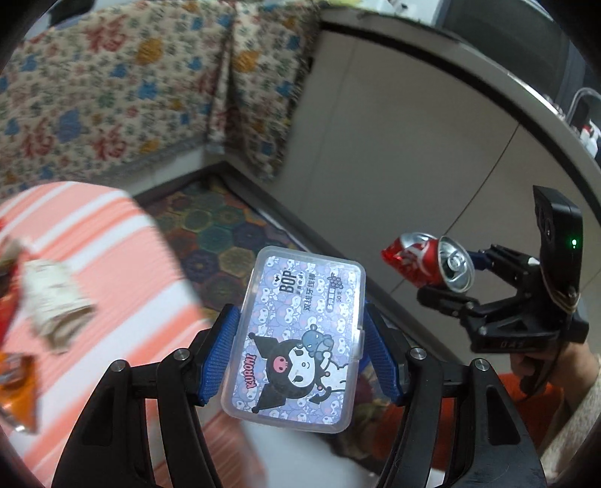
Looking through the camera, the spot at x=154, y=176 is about 73 centimetres away.
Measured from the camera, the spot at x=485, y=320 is 12 centimetres away.
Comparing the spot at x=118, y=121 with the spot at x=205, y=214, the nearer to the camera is the spot at x=118, y=121.
